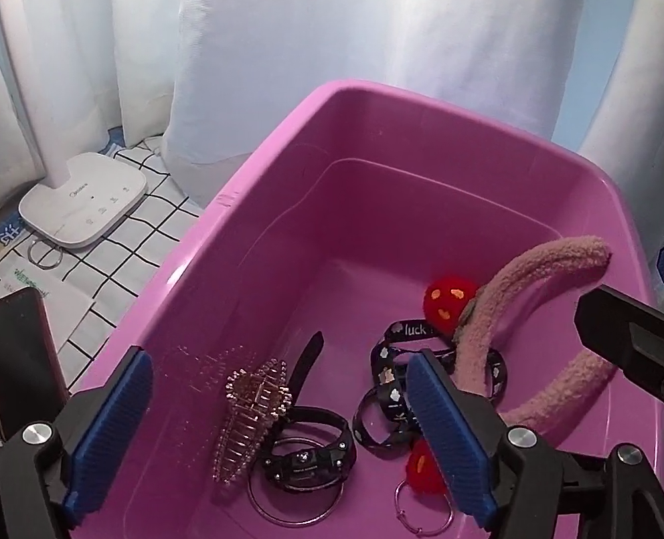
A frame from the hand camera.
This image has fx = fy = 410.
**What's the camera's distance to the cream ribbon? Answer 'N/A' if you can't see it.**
N/A

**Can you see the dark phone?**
Yes.

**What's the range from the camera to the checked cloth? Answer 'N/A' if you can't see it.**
15.3 inches.

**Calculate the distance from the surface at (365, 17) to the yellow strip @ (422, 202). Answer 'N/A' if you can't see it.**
N/A

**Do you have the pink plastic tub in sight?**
Yes.

